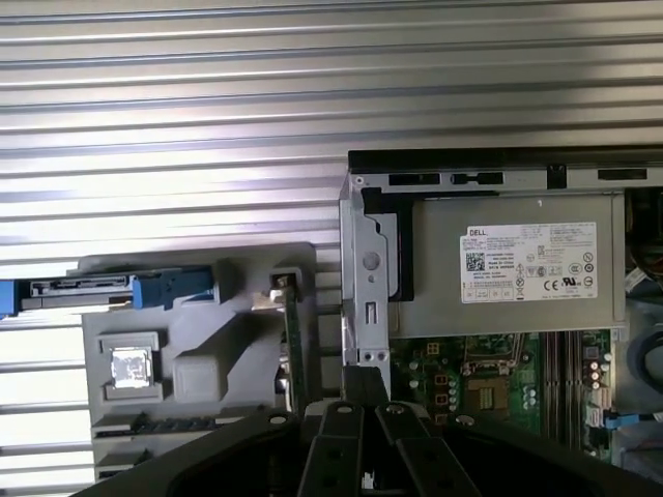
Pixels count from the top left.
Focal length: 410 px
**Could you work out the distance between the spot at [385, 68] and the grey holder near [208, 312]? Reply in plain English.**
It's about 27.6cm.

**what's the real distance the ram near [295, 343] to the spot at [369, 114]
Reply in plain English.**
Around 21.6cm, point to point.

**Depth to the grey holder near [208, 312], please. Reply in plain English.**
Looks like 37.4cm.

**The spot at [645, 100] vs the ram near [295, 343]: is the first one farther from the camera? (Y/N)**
Y

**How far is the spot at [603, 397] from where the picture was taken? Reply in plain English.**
Around 36.5cm.

